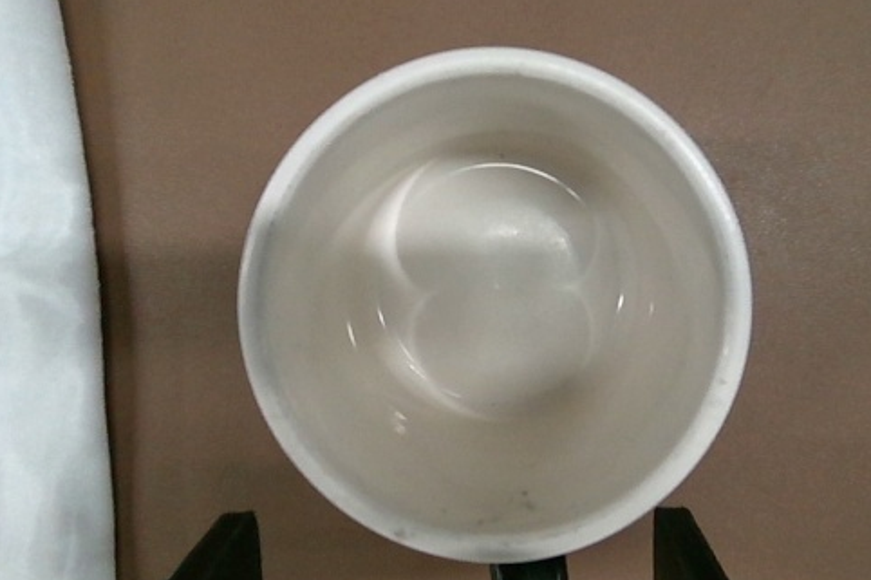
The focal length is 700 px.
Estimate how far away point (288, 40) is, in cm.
21.3
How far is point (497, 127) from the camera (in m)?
0.174
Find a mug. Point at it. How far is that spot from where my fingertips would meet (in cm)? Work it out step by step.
Where the fingertips would meet: pixel (456, 524), depth ≈ 16.4 cm
Mug: pixel (496, 280), depth ≈ 21.0 cm
Ahead = object depth − fingertip depth = 21.0 − 16.4 = 4.6 cm
Right of the fingertips ≈ 0.9 cm
Down from the fingertips ≈ -5.7 cm
Distance = √(ahead² + right² + down²) = √(4.6² + 0.9² + (-5.7)²) = 7.4 cm
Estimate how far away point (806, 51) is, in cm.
20.7
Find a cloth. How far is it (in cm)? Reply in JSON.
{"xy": [15, 447], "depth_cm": 21.0}
